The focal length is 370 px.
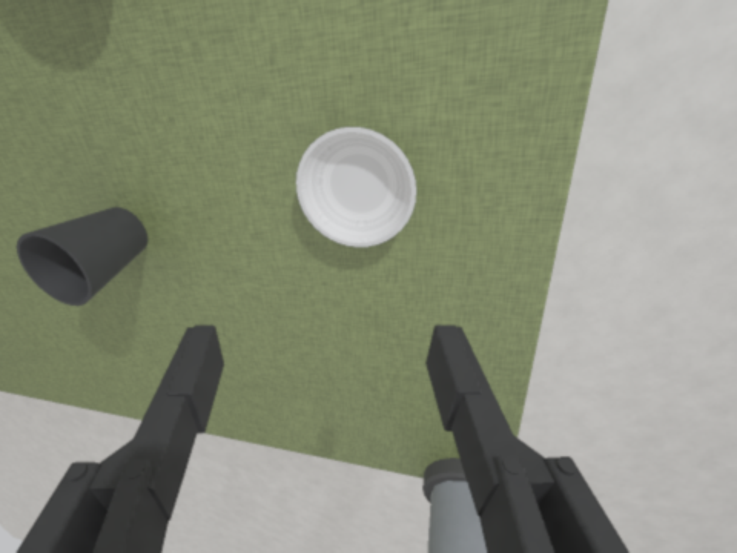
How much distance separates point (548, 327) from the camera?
104.1 cm

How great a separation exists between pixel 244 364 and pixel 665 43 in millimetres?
870

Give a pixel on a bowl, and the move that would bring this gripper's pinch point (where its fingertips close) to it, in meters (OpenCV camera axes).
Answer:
(356, 186), offset (0.009, -0.094, 0.123)

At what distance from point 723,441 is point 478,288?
50.24 inches

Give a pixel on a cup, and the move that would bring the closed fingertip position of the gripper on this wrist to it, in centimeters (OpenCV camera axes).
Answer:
(89, 248), offset (-20.7, -5.1, 12.9)

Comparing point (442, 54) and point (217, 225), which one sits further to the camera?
point (217, 225)

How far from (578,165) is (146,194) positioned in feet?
2.697

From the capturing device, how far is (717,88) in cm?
71.7

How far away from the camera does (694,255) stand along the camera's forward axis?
87.3 centimetres

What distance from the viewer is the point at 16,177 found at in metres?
0.343

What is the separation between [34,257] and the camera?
0.292 m

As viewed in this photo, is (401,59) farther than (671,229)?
No

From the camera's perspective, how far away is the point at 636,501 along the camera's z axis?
4.329 ft

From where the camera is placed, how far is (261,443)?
495 mm

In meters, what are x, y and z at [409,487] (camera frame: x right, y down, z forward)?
(0.162, 0.882, 1.581)

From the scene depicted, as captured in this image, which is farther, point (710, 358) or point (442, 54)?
point (710, 358)

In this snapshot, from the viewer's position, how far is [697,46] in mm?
692

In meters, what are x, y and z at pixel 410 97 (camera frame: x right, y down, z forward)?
(0.026, -0.114, 0.241)

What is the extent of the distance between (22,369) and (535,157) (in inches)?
29.75
